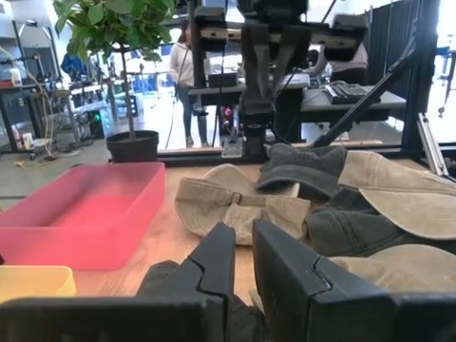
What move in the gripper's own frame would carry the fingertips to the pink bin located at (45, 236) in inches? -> left 8.8 inches, down 5.9 inches and forward 9.5 inches
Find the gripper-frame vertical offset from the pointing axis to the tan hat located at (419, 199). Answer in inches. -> down 3.9 inches
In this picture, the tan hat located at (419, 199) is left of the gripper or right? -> right
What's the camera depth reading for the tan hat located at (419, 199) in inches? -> 14.6 inches
